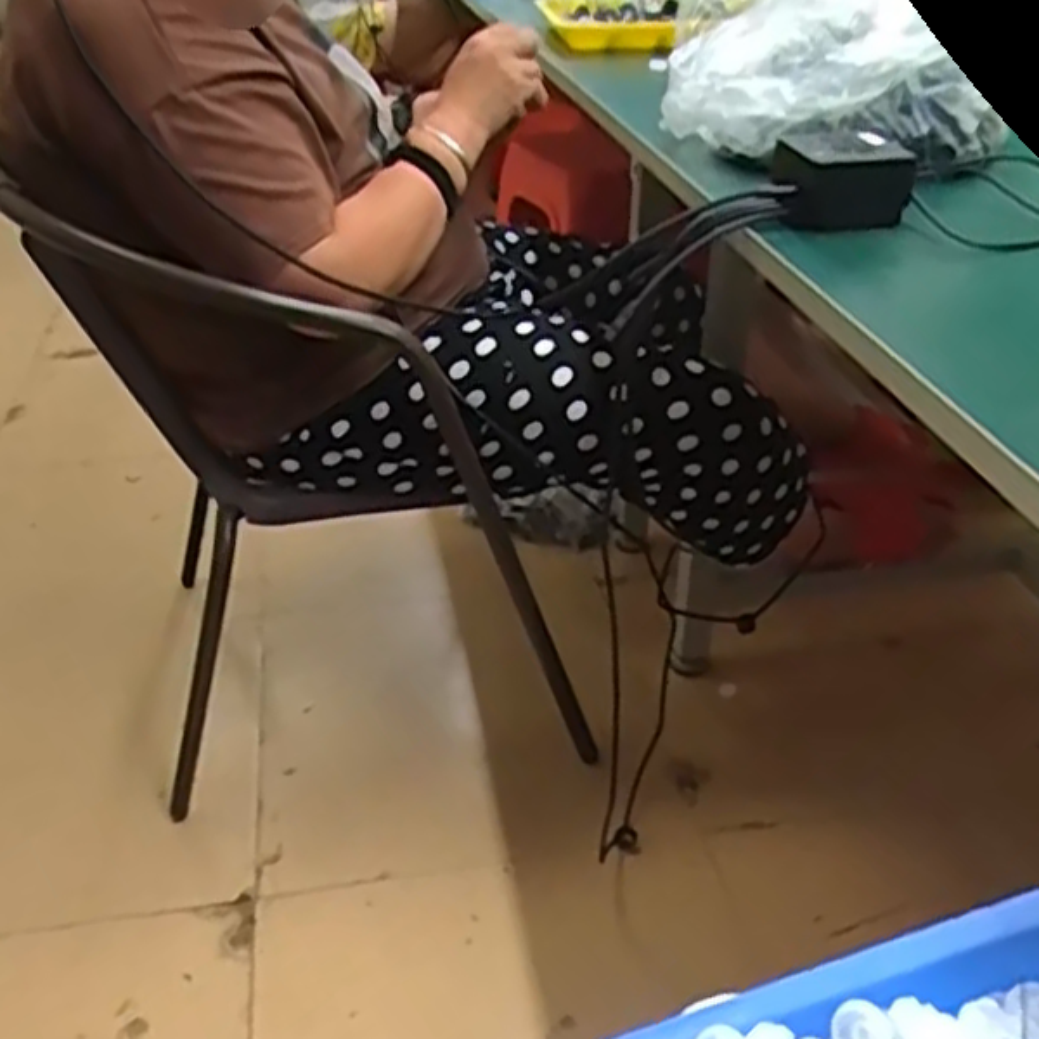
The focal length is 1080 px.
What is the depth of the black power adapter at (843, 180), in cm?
76.5
